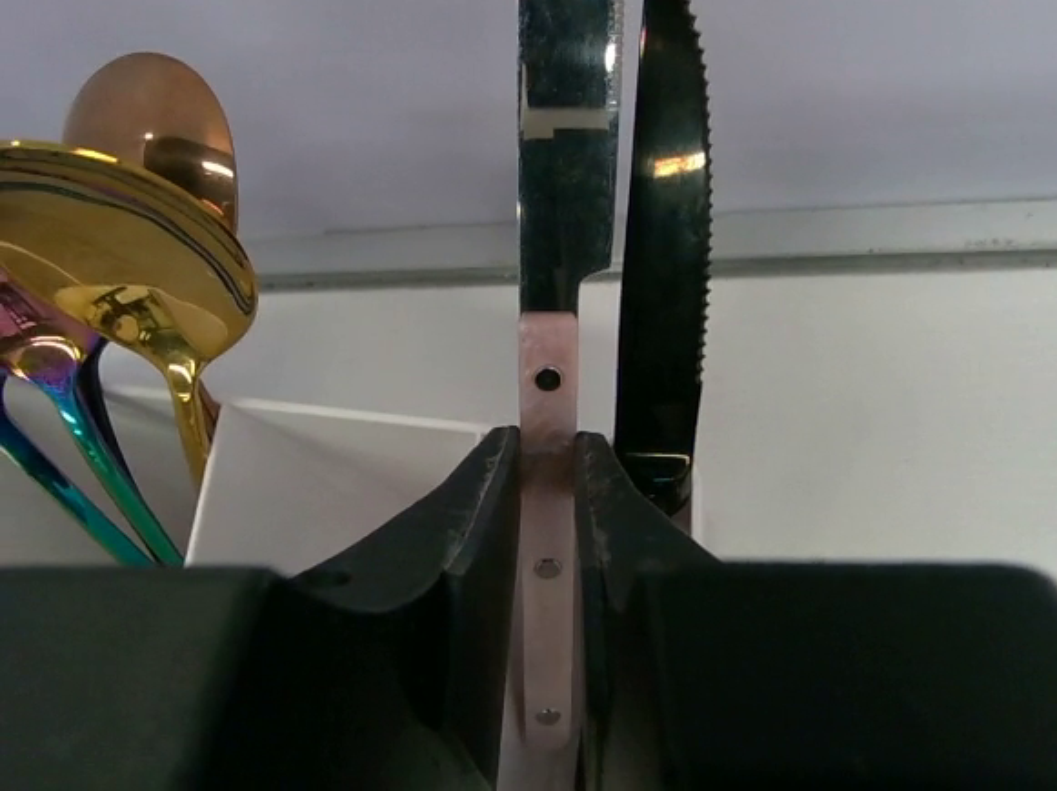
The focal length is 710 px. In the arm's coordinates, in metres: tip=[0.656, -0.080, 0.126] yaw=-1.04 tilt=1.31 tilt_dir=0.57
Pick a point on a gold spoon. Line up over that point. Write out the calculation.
Gold spoon: at (102, 240)
Going straight down, the gripper lands at: (548, 446)
Error right in the picture ≈ -0.052 m
Error up in the picture ≈ 0.012 m
Picture right, in the arm's axes = (cos(yaw), sin(yaw)) = (cos(-1.04), sin(-1.04)) = (0.506, -0.862)
Picture up, in the arm's axes = (-sin(yaw), cos(yaw)) = (0.862, 0.506)
Move = error right × picture right + error up × picture up = -0.052 × (0.506, -0.862) + 0.012 × (0.862, 0.506) = (-0.016, 0.051) m
Goal = tip + move = (0.656, -0.080) + (-0.016, 0.051) = (0.640, -0.029) m
Distance to move = √((-0.016)² + 0.051²) = 0.053 m
Already lined up (within 0.02 m)? 0.053 ≥ 0.02, so no
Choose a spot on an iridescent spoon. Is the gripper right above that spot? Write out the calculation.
Iridescent spoon: at (46, 346)
Going straight down, the gripper lands at: (548, 446)
Error right in the picture ≈ -0.086 m
Error up in the picture ≈ 0.010 m
Picture right, in the arm's axes = (cos(yaw), sin(yaw)) = (cos(-1.04), sin(-1.04)) = (0.506, -0.862)
Picture up, in the arm's axes = (-sin(yaw), cos(yaw)) = (0.862, 0.506)
Move = error right × picture right + error up × picture up = -0.086 × (0.506, -0.862) + 0.010 × (0.862, 0.506) = (-0.035, 0.079) m
Goal = tip + move = (0.656, -0.080) + (-0.035, 0.079) = (0.621, -0.001) m
Distance to move = √((-0.035)² + 0.079²) = 0.086 m
Lined up (within 0.02 m)? 0.086 ≥ 0.02, so no
